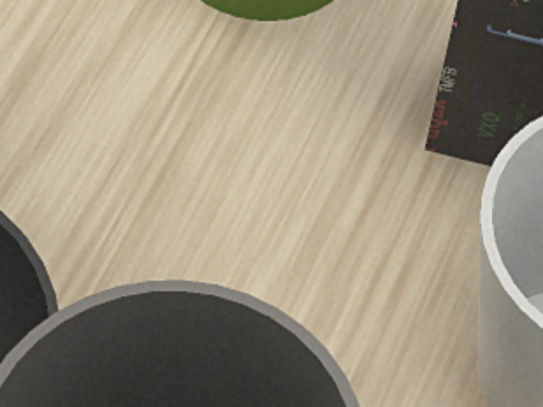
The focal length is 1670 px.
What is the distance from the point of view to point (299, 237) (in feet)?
1.744

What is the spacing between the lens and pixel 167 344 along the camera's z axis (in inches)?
16.53

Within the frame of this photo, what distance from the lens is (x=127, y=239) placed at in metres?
0.529

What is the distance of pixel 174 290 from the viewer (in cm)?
39.6

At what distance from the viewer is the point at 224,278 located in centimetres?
52.3

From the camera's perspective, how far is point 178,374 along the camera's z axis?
0.435 metres

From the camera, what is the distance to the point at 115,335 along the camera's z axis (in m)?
0.410

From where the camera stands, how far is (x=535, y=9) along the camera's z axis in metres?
0.475
